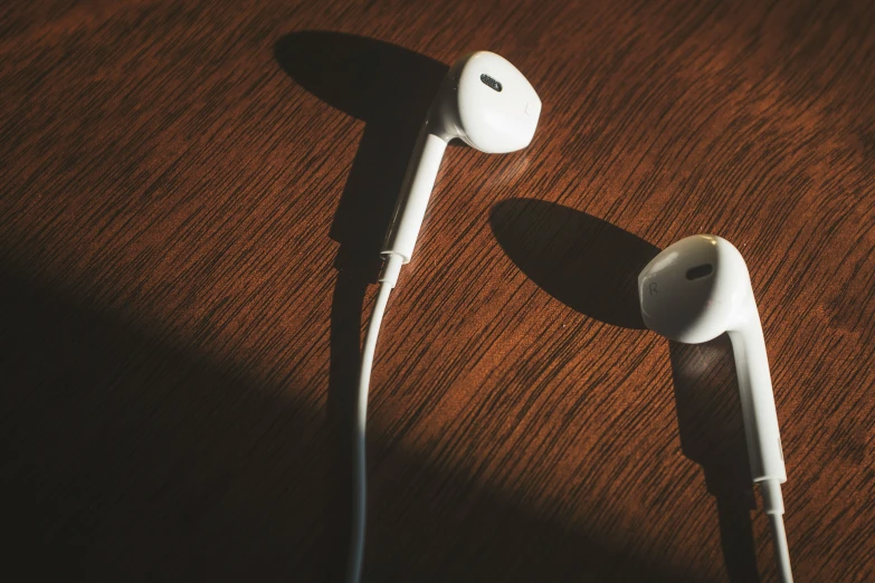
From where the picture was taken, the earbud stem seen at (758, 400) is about 101 millimetres away.
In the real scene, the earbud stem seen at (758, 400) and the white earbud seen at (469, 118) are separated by 60 millimetres, point to point.
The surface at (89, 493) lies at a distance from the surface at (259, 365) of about 28 millimetres.
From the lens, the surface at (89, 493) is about 95 millimetres away.
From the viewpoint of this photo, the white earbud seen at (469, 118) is 107 millimetres away.
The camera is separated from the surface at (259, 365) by 103 millimetres.
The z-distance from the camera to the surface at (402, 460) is 100 millimetres.
